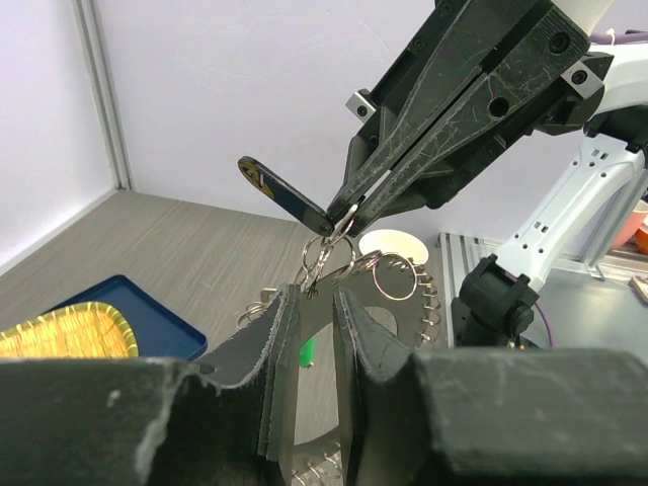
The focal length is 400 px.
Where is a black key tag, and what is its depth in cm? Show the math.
Pixel: (259, 176)
Opposite edges: (238, 161), (332, 231)
Apparent span = √((332 − 238)² + (231 − 161)²) = 117 px
Actual span ≈ 4.7 cm
Distance from the camera = focal length × actual span ÷ apparent span = 400 × 4.7 ÷ 117 = 16.1 cm
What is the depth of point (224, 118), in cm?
79.3
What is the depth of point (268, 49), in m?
0.704
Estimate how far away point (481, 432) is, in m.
0.031
